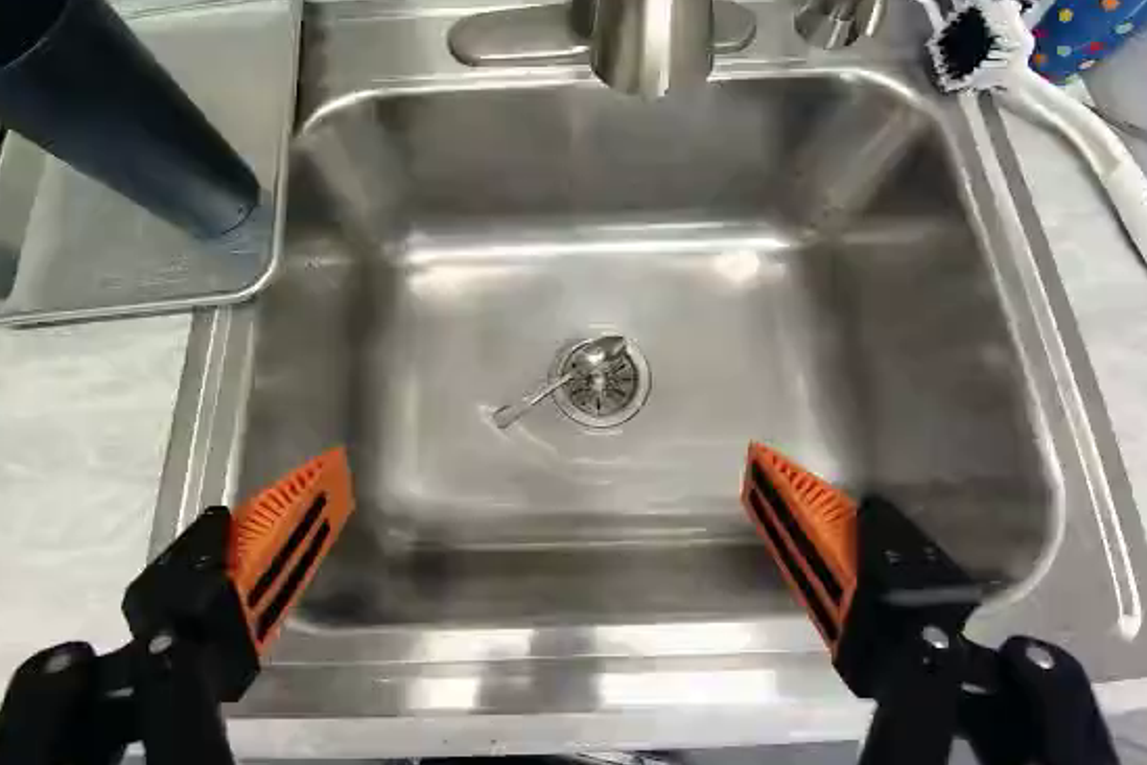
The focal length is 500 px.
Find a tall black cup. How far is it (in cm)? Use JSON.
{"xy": [17, 34], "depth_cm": 26.4}
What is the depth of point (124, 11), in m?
0.45
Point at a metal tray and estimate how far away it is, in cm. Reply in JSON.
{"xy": [65, 249], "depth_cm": 37.8}
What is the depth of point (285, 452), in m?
0.37
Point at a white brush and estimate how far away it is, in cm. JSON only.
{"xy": [978, 51], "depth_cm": 37.1}
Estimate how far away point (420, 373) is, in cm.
55.5
